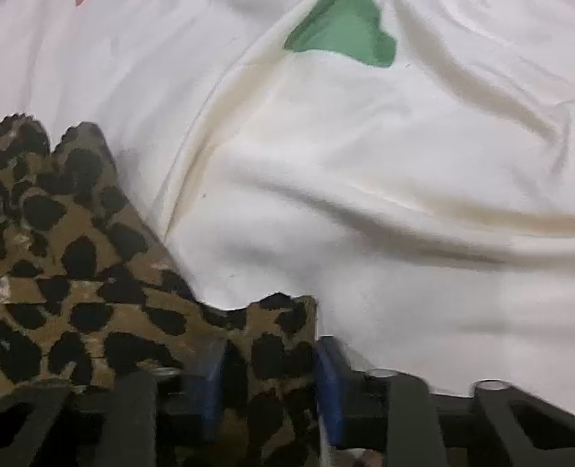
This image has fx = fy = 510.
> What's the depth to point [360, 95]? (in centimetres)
I'd estimate 18.4 centimetres.
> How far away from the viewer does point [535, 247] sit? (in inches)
Estimated at 5.4 inches.
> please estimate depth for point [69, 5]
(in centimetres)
Around 32.1 centimetres.
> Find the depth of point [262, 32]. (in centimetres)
Point [262, 32] sits about 21.4 centimetres away.
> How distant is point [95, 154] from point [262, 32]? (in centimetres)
Roughly 8.7 centimetres.
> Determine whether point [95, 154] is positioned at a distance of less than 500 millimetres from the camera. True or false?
True
